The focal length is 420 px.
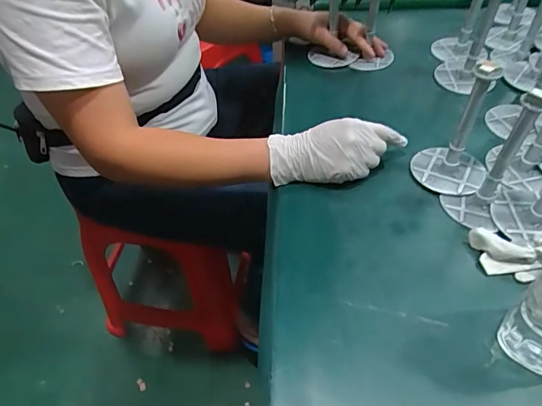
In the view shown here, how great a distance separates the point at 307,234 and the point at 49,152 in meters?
0.502

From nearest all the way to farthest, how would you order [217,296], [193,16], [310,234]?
[310,234]
[193,16]
[217,296]

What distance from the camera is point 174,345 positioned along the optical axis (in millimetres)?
1186

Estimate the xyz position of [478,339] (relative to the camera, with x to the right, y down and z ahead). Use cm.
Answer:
(20.3, 13.4, 42.6)

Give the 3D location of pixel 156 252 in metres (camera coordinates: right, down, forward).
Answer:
(-0.374, 0.161, 1.362)

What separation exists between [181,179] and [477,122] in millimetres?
436

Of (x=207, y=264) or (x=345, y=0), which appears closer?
(x=345, y=0)

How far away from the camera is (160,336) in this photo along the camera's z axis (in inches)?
47.04

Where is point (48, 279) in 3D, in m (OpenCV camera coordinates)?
(-0.708, 0.244, 1.303)

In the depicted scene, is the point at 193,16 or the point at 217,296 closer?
the point at 193,16

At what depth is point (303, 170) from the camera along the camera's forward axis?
57.1 cm

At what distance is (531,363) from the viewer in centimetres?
40.7

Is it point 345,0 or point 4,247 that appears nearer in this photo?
point 345,0

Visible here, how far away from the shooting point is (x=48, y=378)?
1153 mm

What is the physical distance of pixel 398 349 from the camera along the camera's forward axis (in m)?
0.417

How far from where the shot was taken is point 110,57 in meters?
0.518

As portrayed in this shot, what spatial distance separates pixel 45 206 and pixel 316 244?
169.6 cm

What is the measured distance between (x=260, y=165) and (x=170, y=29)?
0.243 meters

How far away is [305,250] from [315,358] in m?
0.134

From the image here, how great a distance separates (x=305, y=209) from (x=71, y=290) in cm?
101.2

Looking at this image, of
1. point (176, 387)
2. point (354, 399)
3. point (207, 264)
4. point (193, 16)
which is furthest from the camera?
point (176, 387)

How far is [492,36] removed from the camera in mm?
821

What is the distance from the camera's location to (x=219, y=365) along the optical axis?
1.147 meters
